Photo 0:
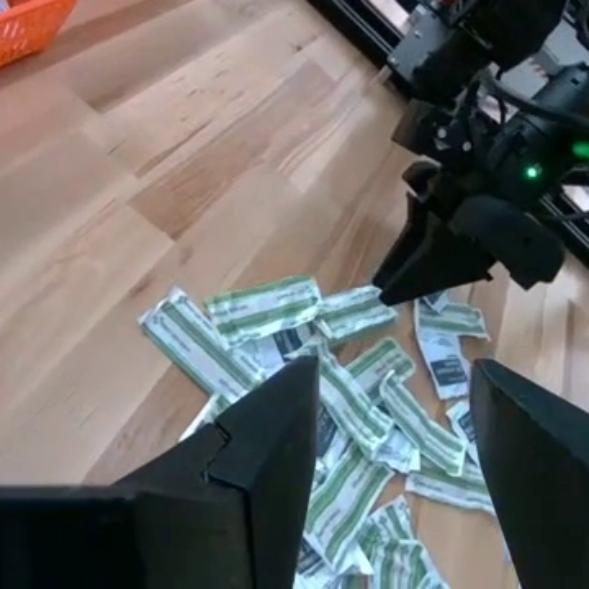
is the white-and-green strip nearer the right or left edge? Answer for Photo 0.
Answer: right
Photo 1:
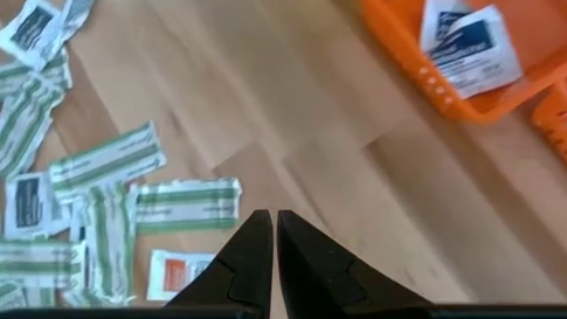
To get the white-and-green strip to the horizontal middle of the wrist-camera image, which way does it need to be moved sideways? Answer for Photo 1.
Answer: right
